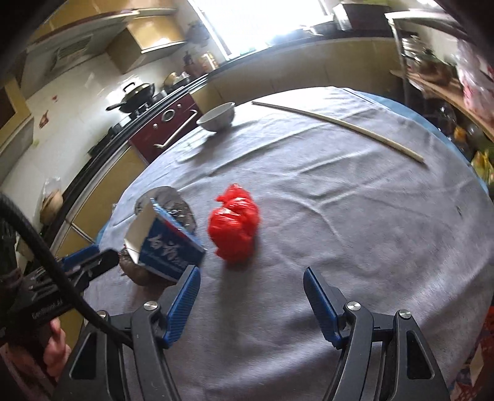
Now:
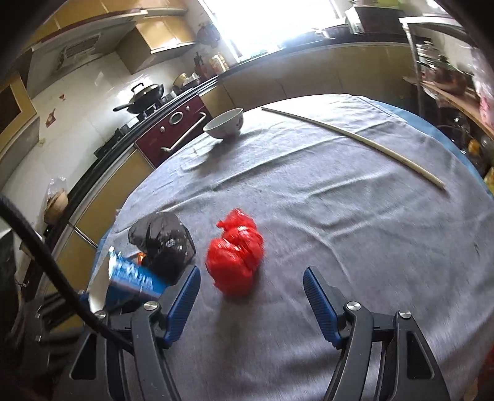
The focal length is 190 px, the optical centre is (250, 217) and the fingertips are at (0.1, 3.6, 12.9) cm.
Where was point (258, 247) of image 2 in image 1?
[255, 215]
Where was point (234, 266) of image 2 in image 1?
[234, 230]
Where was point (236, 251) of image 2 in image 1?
[235, 216]
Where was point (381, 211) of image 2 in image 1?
[365, 182]
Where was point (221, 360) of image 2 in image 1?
[224, 328]
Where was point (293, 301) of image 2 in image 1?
[291, 262]
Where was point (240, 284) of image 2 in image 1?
[240, 249]
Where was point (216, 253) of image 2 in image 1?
[217, 219]
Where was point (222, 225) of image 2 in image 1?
[221, 199]
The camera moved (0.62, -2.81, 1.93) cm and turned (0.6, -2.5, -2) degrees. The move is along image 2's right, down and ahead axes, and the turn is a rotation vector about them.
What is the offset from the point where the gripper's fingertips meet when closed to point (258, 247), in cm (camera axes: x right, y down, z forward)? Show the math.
Match in image 1: (255, 215)
Lens distortion: small
Without the rotation = (255, 215) rotated by (-0.6, 2.5, 2) degrees = (263, 217)
Parallax in y = 217 - 247 = -30 px
Pixels from centre = 217 - 217 = 0 px
Depth = (focal length × move down - pixels from centre × move ahead) / parallax = (190 × (-2.81) - 0 × 1.93) / (-30) = (-533.9 - 0) / (-30) = -533.9 / (-30) = 17.8 cm
Right of the camera = (x - centre x) × depth / focal length = (258 - 250) × 17.8 / 190 = 0.7 cm
Down from the camera = (y - centre y) × depth / focal length = (247 - 217) × 17.8 / 190 = 2.8 cm
Offset = (right, down, depth) - fingertips = (0.7, 2.8, 17.8) - (0.1, 3.6, 12.9) = (0.6, -0.8, 4.9) cm
Between the fingers? no
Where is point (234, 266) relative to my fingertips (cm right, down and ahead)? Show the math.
Match in image 1: (234, 230)
Lens distortion: small
Without the rotation = (234, 230) rotated by (-0.6, 2.5, 2) degrees = (242, 232)
Parallax in y = 232 - 266 = -34 px
Pixels from centre = 232 - 217 = 15 px
Depth = (focal length × move down - pixels from centre × move ahead) / parallax = (190 × (-2.81) - 15 × 1.93) / (-34) = (-533.9 - 28.95) / (-34) = -562.85 / (-34) = 16.6 cm
Right of the camera = (x - centre x) × depth / focal length = (234 - 250) × 16.6 / 190 = -1.4 cm
Down from the camera = (y - centre y) × depth / focal length = (266 - 217) × 16.6 / 190 = 4.3 cm
Offset = (right, down, depth) - fingertips = (-1.4, 4.3, 16.6) - (0.1, 3.6, 12.9) = (-1.5, 0.7, 3.7) cm
Between the fingers? no
